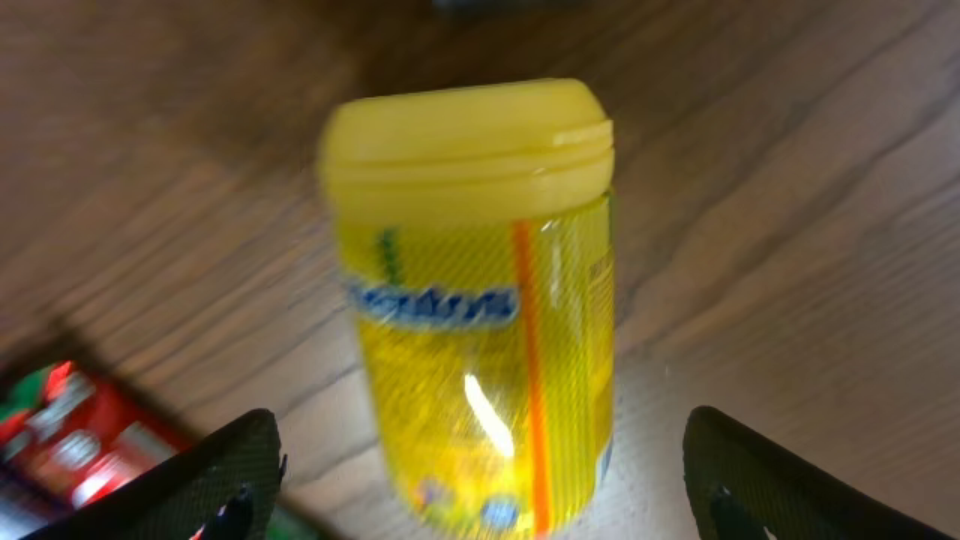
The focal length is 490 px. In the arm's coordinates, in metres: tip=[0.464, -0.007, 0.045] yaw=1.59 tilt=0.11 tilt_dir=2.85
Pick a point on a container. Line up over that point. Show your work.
Container: pixel (465, 171)
Spot straight below the gripper: (474, 446)
Offset right in the picture ≈ -0.001 m
Offset up in the picture ≈ 0.053 m
Picture right, in the arm's axes = (cos(yaw), sin(yaw)) = (cos(1.59), sin(1.59)) = (-0.019, 1.000)
Picture up, in the arm's axes = (-sin(yaw), cos(yaw)) = (-1.000, -0.019)
Move = offset right × picture right + offset up × picture up = -0.001 × (-0.019, 1.000) + 0.053 × (-1.000, -0.019) = (-0.053, -0.002) m
Target = tip + move = (0.464, -0.007) + (-0.053, -0.002) = (0.411, -0.009) m
Distance to move = √((-0.053)² + (-0.002)²) = 0.053 m
Lined up already (within 0.02 m)? 0.053 ≥ 0.02, so no
